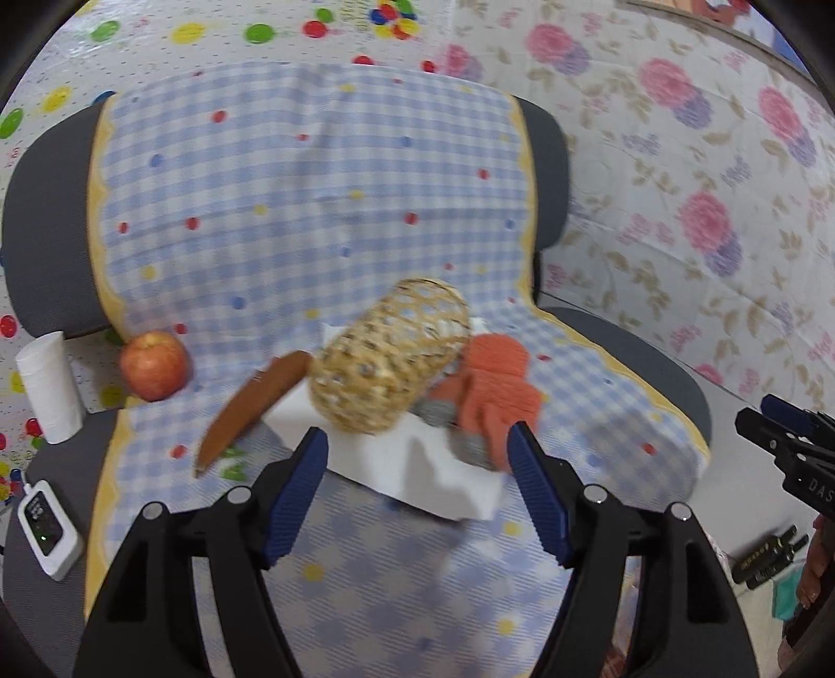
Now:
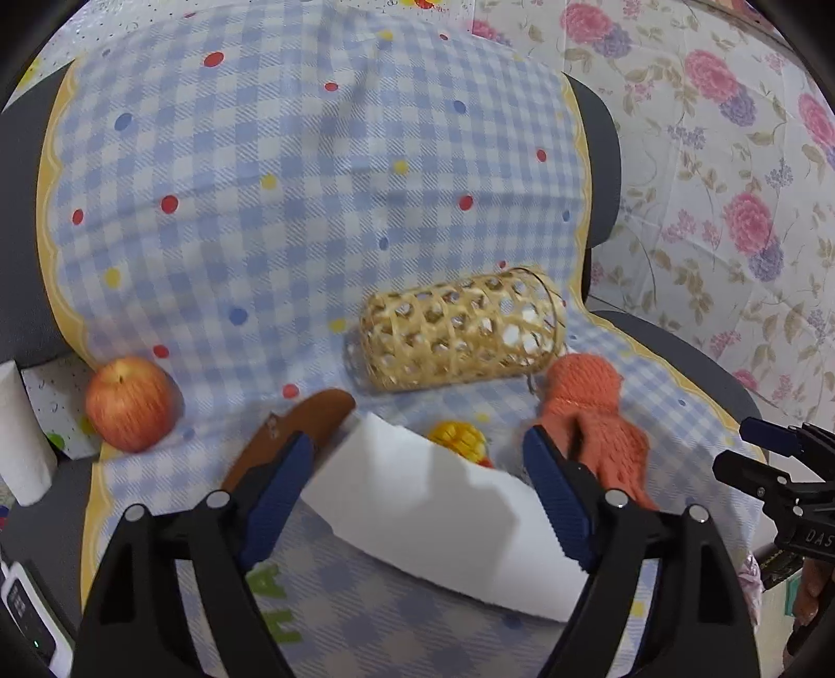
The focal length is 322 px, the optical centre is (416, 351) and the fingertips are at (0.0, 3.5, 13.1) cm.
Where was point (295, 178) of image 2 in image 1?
[279, 206]
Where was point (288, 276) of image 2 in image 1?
[275, 275]
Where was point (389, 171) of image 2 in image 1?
[348, 198]
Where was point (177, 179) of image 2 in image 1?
[197, 206]
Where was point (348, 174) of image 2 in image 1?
[316, 202]
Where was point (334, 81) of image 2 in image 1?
[306, 133]
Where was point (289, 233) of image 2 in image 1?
[275, 245]
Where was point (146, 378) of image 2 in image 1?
[169, 347]
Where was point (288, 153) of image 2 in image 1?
[273, 189]
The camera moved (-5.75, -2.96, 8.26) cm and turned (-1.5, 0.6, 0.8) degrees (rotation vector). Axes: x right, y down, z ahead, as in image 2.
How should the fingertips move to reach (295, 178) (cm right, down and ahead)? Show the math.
Match in image 1: (279, 206)
Lens distortion: too large to triangulate
Depth by eye ≈ 18.3 cm
Right of the camera ≈ -8.2 cm
Down from the camera ≈ -11.7 cm
Offset = (right, down, depth) − fingertips = (-8.2, -11.7, 18.3) − (0.0, 3.5, 13.1) = (-8.2, -15.2, 5.2) cm
Is that point where the fingertips would close? no
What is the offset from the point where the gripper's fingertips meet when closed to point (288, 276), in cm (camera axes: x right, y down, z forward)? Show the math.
Match in image 1: (275, 275)
Lens distortion: too large to triangulate
Depth by eye ≈ 22.0 cm
Right of the camera ≈ -9.5 cm
Down from the camera ≈ -5.6 cm
Offset = (right, down, depth) − fingertips = (-9.5, -5.6, 22.0) − (0.0, 3.5, 13.1) = (-9.5, -9.1, 8.9) cm
Is that point where the fingertips would close? no
